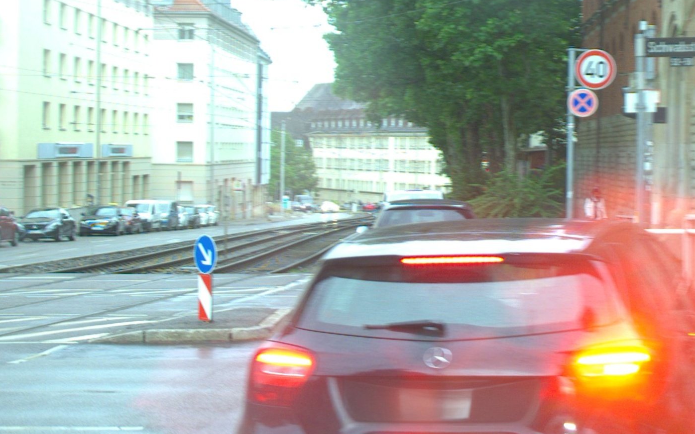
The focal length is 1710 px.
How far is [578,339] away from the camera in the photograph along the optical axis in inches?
230

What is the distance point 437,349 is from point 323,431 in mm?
530

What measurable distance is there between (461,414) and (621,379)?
22.2 inches

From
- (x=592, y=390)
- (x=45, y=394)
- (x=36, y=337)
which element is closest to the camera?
(x=592, y=390)

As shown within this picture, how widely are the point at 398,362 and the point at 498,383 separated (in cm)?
36

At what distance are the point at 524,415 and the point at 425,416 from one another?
0.34 metres

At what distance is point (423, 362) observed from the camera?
5.89 metres

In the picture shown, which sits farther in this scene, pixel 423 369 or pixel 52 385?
pixel 52 385

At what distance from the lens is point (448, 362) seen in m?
5.84

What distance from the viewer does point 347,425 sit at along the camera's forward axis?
19.2ft

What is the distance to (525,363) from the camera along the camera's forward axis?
5769mm

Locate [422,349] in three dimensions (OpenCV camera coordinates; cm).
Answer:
(25, 45, 576)

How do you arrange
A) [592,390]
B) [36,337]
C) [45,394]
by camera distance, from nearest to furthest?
[592,390]
[45,394]
[36,337]

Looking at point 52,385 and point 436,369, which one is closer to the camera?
point 436,369

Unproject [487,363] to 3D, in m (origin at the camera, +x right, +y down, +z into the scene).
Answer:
(0.48, 0.50, 5.83)

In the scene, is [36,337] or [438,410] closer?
[438,410]

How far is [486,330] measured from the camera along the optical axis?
5814mm

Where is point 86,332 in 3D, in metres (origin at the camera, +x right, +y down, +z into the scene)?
(-2.92, 1.28, 19.15)

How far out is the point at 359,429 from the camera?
19.4 ft

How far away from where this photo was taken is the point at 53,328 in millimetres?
19753

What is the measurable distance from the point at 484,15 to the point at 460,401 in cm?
4326

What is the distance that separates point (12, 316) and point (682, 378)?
1681 centimetres

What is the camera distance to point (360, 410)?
5.90 metres
